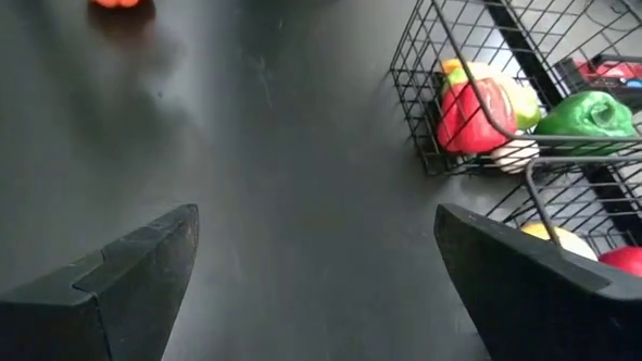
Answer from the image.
[request] How far laterally do the gripper fingers have to travel to be aligned with the red apple?
[reply] Right 11.7 inches.
[request] Still short of the red apple after the jaws advance 10 inches straight ahead? Yes or no?
[reply] No.
[request] up or down, gripper frame, gripper line to the red apple, how far
[reply] Down 5.5 inches.
